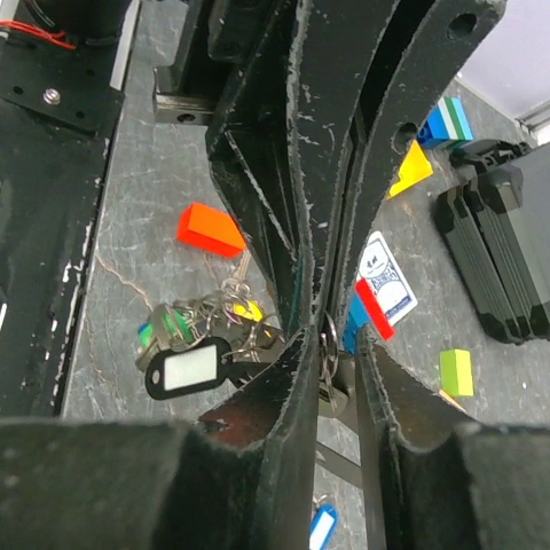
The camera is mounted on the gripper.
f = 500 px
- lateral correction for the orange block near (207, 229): left 0.105 m
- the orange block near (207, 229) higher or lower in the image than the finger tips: higher
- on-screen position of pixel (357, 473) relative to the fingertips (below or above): below
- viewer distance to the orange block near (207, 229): 0.392 m
